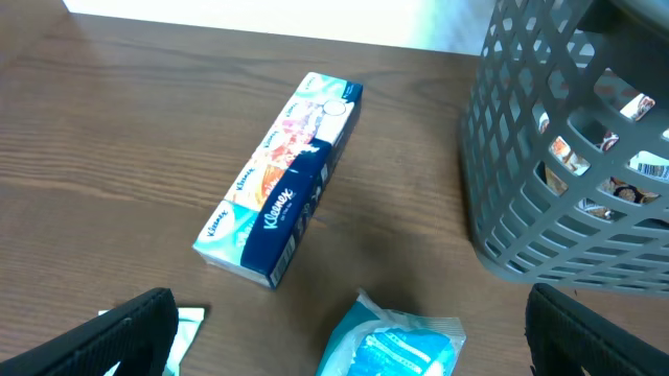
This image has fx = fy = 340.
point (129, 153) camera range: 16 inches.
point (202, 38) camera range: 22 inches.
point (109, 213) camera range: 15 inches.
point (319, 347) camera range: 12 inches.
